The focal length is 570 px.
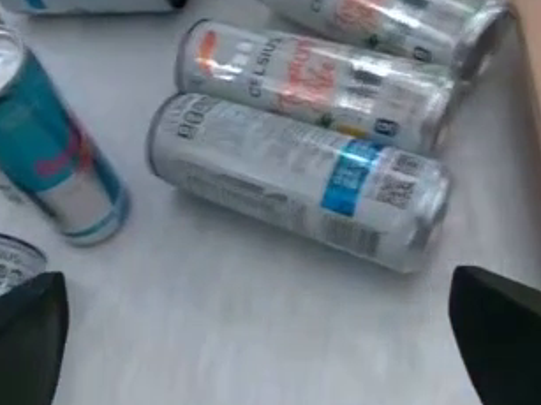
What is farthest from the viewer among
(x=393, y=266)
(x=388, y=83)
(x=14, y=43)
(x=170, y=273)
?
(x=170, y=273)

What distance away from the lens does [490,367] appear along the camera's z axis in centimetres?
9.8

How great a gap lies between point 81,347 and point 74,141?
0.117 m

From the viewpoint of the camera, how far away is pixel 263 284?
0.316m

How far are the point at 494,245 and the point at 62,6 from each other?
354 millimetres

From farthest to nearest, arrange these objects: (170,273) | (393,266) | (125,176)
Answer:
(125,176) > (170,273) > (393,266)

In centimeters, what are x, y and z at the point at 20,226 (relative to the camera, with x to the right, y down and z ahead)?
(-16.6, 1.6, 36.4)

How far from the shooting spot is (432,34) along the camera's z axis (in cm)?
32.6

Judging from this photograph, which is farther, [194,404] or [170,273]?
[170,273]

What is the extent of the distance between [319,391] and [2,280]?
0.562ft

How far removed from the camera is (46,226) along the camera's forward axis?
361 millimetres

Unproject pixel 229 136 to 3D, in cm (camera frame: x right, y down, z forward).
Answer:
(-2.2, -3.5, 30.1)

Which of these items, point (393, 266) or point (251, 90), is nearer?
point (393, 266)

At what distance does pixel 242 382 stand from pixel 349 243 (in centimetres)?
8.9

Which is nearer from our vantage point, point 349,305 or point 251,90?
point 349,305

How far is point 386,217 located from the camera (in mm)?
267

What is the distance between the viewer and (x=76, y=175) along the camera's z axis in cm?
29.5

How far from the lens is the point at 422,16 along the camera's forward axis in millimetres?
330

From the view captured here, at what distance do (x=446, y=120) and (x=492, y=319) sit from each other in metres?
0.231

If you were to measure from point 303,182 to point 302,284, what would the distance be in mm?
62

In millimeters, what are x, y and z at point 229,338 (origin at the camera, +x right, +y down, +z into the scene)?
(-22, 72, 303)

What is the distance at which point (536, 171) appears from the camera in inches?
12.88

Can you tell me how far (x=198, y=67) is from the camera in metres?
0.340
